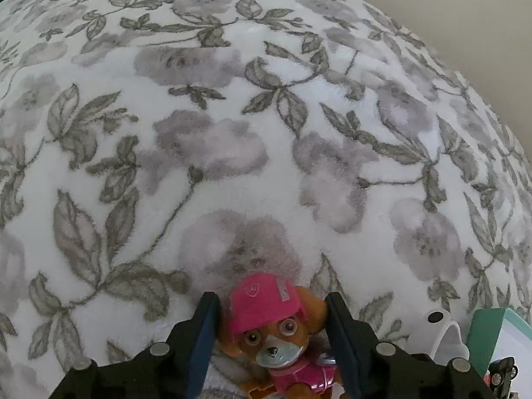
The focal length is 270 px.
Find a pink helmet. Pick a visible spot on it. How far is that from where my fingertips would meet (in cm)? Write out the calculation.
Where the fingertips would meet: pixel (269, 300), depth: about 13.1 cm
Pink helmet: pixel (264, 298), depth: about 10.0 cm
Ahead = object depth - fingertip depth = 10.0 - 13.1 = -3.1 cm
Right of the fingertips: about -0.2 cm
Down from the fingertips: about -0.9 cm
Straight-line distance = sqrt(ahead^2 + right^2 + down^2) = sqrt((-3.1)^2 + (-0.2)^2 + (-0.9)^2) = 3.2 cm
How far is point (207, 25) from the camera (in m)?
0.171
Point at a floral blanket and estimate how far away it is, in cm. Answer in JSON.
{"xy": [161, 124], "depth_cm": 14.0}
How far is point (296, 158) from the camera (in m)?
0.154
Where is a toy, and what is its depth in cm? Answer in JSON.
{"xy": [271, 319], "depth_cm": 9.6}
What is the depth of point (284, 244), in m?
0.140
